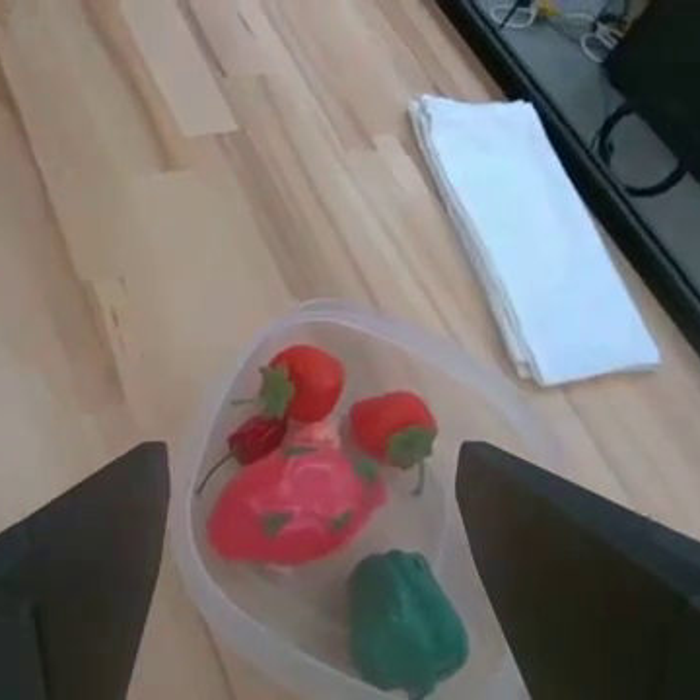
Q: How far should the end effector advance along its axis to be level with the tupperware at pixel x=317, y=619?
A: Approx. 0.125 metres.
Q: Do the fingers need to come up or go down in the wrist cam's view to aim at the tupperware at pixel x=317, y=619?
A: That's a move down.
